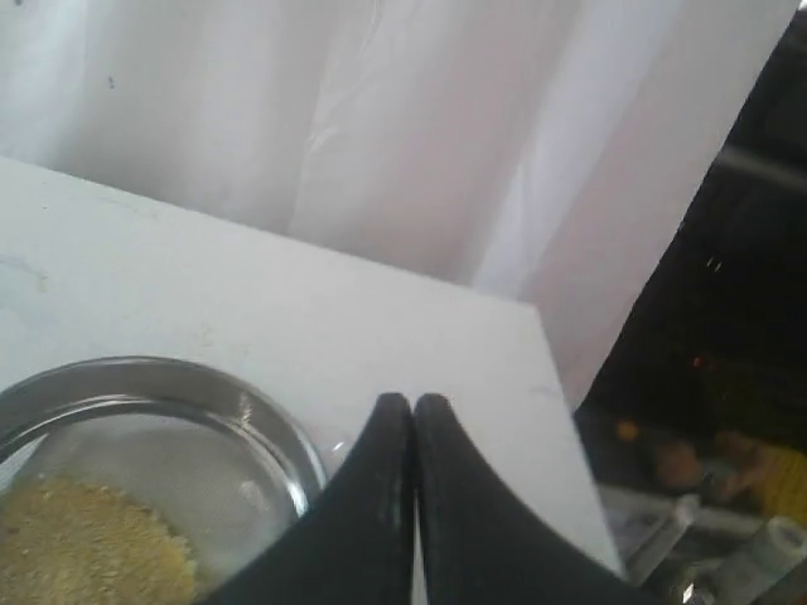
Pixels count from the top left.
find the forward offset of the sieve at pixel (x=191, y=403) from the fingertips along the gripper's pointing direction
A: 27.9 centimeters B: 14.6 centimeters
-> A
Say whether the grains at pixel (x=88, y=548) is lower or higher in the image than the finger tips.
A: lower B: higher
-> A
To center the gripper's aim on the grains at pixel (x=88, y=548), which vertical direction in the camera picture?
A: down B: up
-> A
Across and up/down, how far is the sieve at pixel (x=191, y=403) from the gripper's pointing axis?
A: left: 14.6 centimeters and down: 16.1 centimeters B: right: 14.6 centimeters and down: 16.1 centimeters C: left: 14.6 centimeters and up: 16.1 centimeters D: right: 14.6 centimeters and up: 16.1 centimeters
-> A
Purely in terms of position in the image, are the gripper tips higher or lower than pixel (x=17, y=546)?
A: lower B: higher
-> B
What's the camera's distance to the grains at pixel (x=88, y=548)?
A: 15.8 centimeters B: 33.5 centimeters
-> B
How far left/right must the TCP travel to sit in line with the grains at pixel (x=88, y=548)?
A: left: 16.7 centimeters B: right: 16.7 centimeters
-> A
